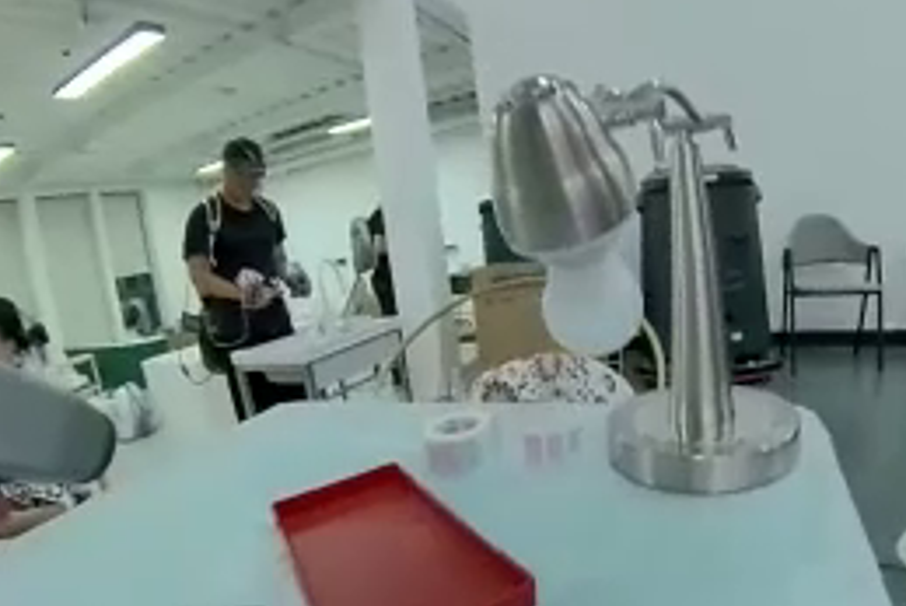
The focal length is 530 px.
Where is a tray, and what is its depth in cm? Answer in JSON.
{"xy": [397, 579], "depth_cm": 28.6}
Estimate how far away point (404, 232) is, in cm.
269.4
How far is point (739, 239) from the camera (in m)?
2.222
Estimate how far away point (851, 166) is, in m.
2.455
